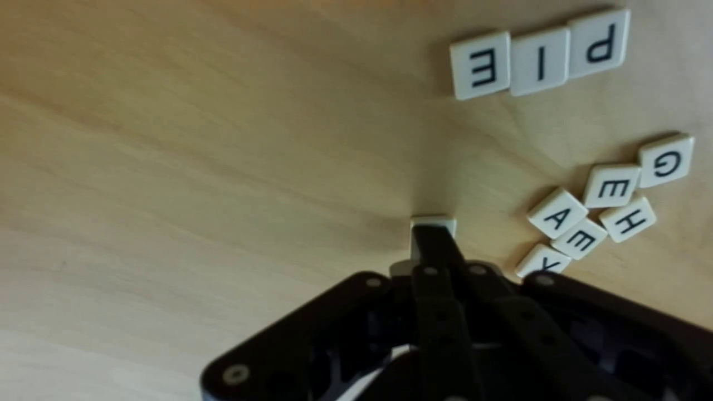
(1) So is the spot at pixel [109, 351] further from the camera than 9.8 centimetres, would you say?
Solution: Yes
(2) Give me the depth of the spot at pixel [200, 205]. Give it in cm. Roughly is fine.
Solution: 16 centimetres
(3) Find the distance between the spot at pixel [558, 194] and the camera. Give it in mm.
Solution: 168 millimetres
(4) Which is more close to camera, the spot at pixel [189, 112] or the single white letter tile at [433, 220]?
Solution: The spot at pixel [189, 112]
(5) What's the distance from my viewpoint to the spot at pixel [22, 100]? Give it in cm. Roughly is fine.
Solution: 13 centimetres
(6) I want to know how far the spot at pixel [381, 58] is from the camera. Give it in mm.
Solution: 134 millimetres
